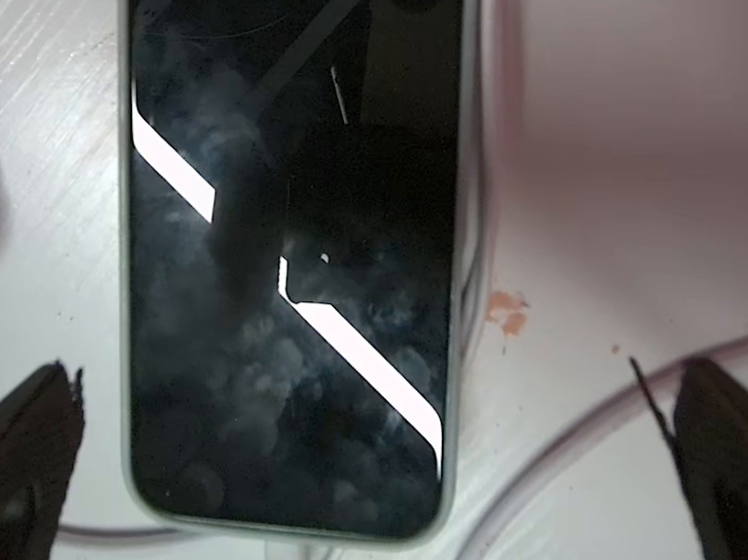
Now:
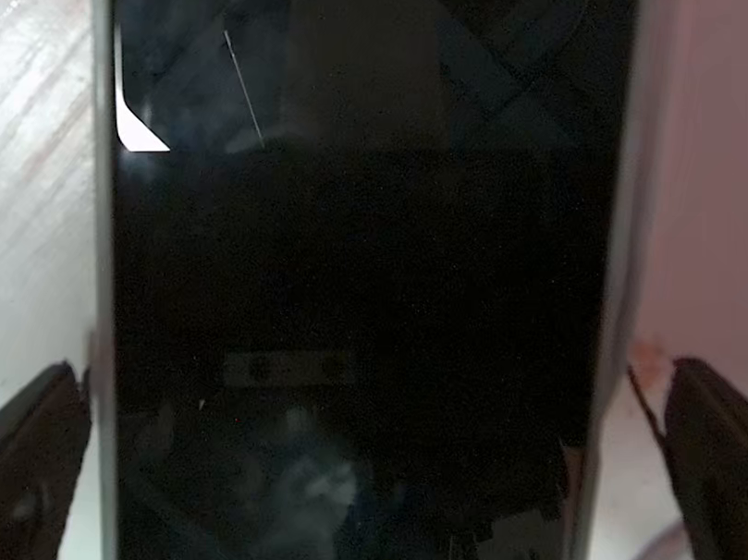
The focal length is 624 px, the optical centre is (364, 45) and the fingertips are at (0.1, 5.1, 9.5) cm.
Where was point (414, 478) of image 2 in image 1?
[330, 379]
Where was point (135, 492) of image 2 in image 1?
[143, 385]
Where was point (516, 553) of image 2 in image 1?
[404, 441]
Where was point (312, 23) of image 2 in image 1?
[255, 64]
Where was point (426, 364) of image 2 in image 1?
[335, 298]
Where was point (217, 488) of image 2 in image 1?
[196, 382]
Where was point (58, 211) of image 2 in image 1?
[98, 192]
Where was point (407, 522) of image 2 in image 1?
[326, 413]
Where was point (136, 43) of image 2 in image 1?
[144, 78]
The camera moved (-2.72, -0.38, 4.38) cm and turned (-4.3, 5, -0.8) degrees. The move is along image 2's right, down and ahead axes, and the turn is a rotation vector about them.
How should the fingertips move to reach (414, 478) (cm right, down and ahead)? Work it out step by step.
Same point in image 1: (330, 379)
Lens distortion: small
Without the rotation = (330, 379) rotated by (4.3, -5, 0.8) degrees = (273, 323)
Disparity in y = 323 - 478 = -155 px
Pixels from centre = 323 - 45 = 278 px
Depth = (focal length * move down - pixels from centre * move ahead) / disparity = (624 * (-0.38) - 278 * 4.38) / (-155) = (-237.12 - 1217.64) / (-155) = -1454.76 / (-155) = 9.4 cm
Right of the camera ~ 0.8 cm
Down from the camera ~ 6.1 cm
Offset = (right, down, depth) - fingertips = (0.8, 6.1, 9.4) - (0.1, 5.1, 9.5) = (0.7, 1.0, -0.1) cm
Between the fingers? yes
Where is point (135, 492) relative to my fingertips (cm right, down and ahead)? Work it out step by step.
Same point in image 1: (143, 385)
Lens distortion: small
Without the rotation = (143, 385) rotated by (4.3, -5, 0.8) degrees = (85, 334)
Disparity in y = 334 - 492 = -158 px
Pixels from centre = 334 - 45 = 289 px
Depth = (focal length * move down - pixels from centre * move ahead) / disparity = (624 * (-0.38) - 289 * 4.38) / (-158) = (-237.12 - 1265.82) / (-158) = -1502.94 / (-158) = 9.5 cm
Right of the camera ~ -3.5 cm
Down from the camera ~ 6.4 cm
Offset = (right, down, depth) - fingertips = (-3.5, 6.4, 9.5) - (0.1, 5.1, 9.5) = (-3.6, 1.3, 0.0) cm
Between the fingers? maybe
